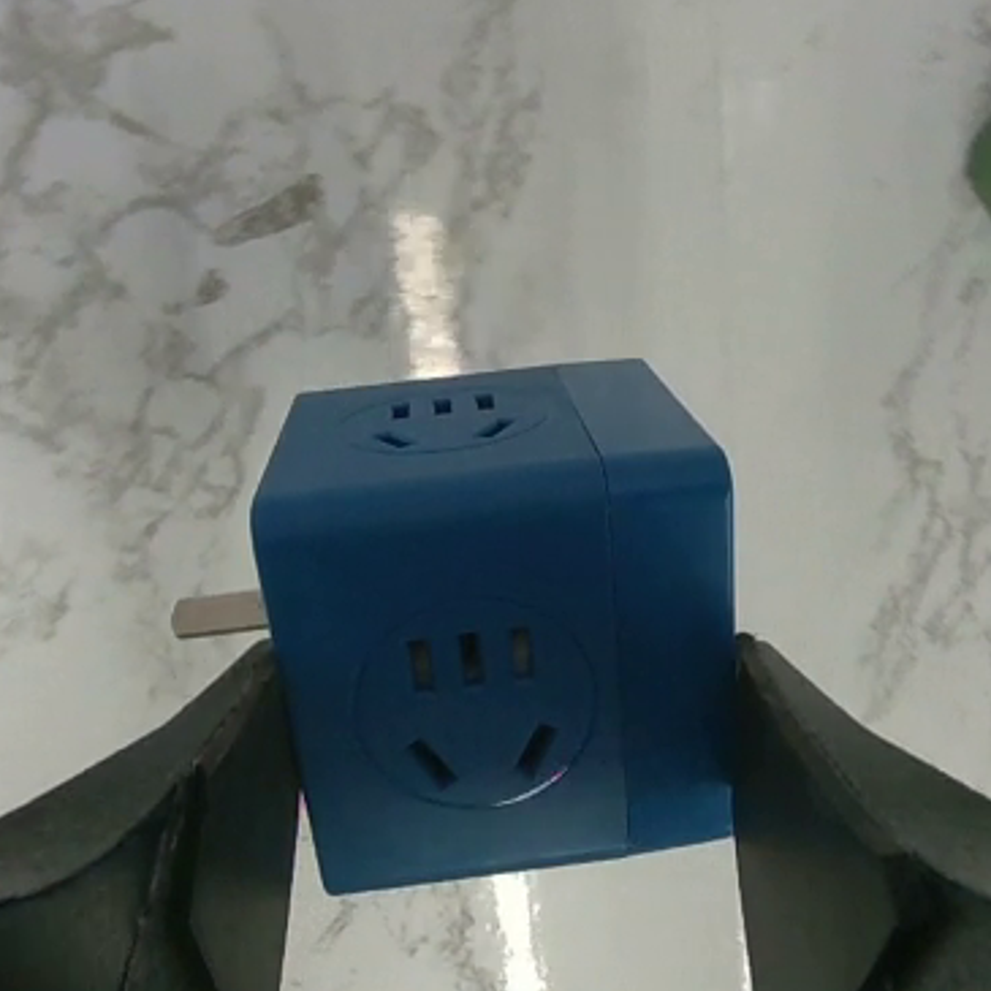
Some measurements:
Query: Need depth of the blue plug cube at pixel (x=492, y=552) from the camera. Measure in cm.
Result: ~12.7 centimeters
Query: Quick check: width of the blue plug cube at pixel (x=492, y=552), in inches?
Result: ~2.2 inches
